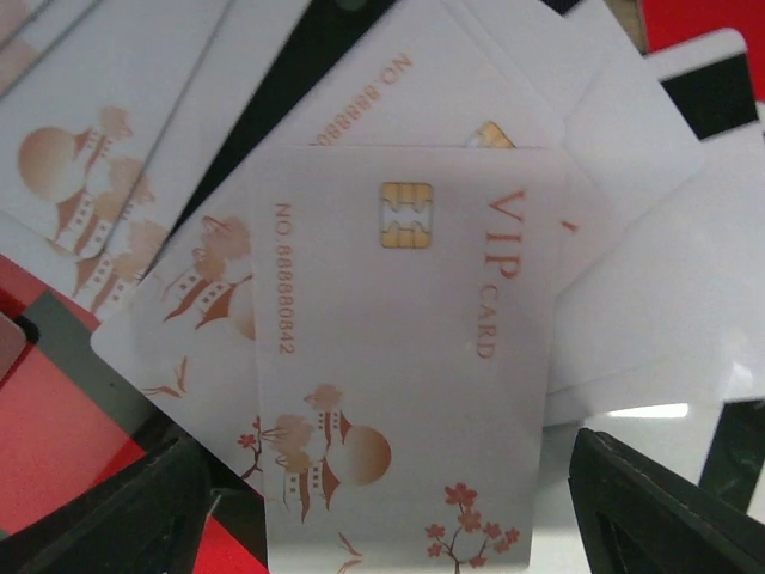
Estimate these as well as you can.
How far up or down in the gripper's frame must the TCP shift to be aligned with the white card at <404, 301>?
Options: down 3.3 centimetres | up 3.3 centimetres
up 3.3 centimetres
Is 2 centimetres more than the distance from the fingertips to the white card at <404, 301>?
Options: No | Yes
No
